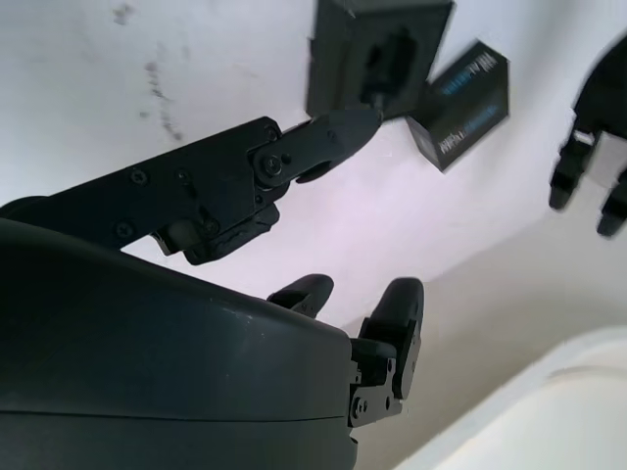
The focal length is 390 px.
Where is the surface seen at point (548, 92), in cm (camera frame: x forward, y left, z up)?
(49.9, -29.6, 18.8)

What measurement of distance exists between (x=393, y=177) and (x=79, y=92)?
1.090 feet

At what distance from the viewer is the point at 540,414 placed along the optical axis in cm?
102.4

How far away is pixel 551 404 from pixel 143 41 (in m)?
1.238

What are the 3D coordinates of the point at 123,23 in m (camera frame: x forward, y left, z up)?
(0.200, 0.103, 0.112)

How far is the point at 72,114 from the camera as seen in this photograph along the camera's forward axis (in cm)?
22.0

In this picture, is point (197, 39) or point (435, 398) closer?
point (197, 39)

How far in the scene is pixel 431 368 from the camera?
111.3cm

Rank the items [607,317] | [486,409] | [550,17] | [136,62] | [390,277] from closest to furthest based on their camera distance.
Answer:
[136,62]
[550,17]
[390,277]
[486,409]
[607,317]

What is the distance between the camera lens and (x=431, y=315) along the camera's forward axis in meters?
1.206

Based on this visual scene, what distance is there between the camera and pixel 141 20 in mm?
203

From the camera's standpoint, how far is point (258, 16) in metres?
0.233

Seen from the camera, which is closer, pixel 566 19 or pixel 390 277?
pixel 566 19

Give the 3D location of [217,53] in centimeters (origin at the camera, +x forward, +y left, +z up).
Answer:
(23.7, 6.5, 11.3)

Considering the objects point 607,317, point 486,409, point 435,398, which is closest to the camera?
point 486,409

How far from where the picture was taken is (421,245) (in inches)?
26.98

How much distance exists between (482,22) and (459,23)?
0.030 m

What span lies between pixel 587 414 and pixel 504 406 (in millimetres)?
369

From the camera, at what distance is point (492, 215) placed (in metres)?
0.772

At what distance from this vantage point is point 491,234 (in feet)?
2.851

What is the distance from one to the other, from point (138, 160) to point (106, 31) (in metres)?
0.087

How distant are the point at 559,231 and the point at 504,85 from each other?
1262 millimetres

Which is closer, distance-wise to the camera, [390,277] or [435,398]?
[390,277]
